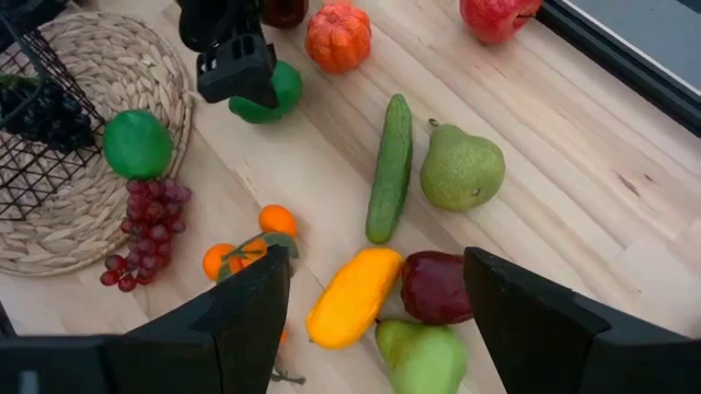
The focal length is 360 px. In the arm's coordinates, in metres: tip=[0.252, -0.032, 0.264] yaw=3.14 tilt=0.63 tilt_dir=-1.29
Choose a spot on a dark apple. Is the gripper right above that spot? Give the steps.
Dark apple: pixel (436, 287)
Spot straight below the gripper: (407, 278)
Offset right in the picture ≈ 0.025 m
Offset up in the picture ≈ -0.008 m
Picture right, in the arm's axes = (cos(yaw), sin(yaw)) = (cos(3.14), sin(3.14)) = (-1.000, 0.002)
Picture up, in the arm's axes = (-sin(yaw), cos(yaw)) = (-0.002, -1.000)
Move = offset right × picture right + offset up × picture up = 0.025 × (-1.000, 0.002) + (-0.008) × (-0.002, -1.000) = (-0.025, 0.008) m
New position = tip + move = (0.252, -0.032) + (-0.025, 0.008) = (0.227, -0.024) m
Distance to move = √((-0.025)² + 0.008²) = 0.026 m
Lined up (within 0.02 m)? 0.026 ≥ 0.02, so no
